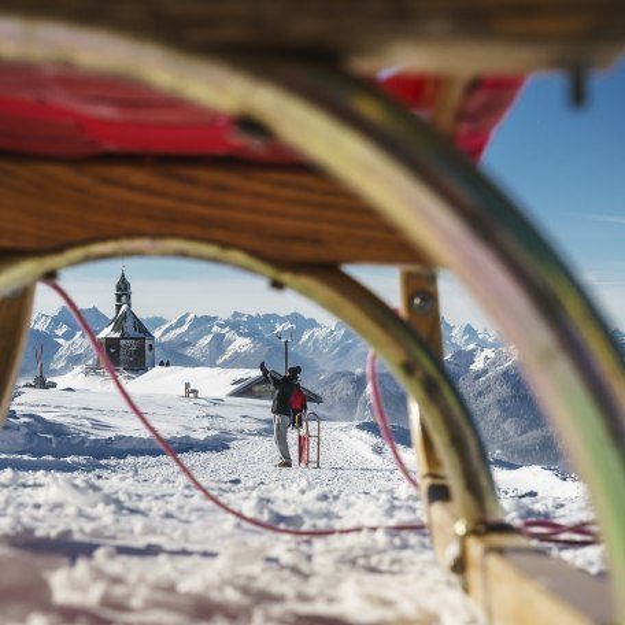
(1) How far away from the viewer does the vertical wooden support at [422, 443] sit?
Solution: 1165 millimeters or so.
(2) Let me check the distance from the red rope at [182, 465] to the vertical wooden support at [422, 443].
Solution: Roughly 223 millimeters.
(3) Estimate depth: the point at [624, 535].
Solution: The camera is 1073 millimeters from the point at [624, 535].
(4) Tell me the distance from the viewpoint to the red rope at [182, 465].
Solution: It's 1187 millimeters away.
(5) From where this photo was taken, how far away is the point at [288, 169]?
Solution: 1114 millimeters.
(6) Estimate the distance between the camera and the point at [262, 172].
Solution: Estimated at 1114 millimeters.
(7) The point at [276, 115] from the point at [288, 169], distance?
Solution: Somewhere around 58 millimeters.
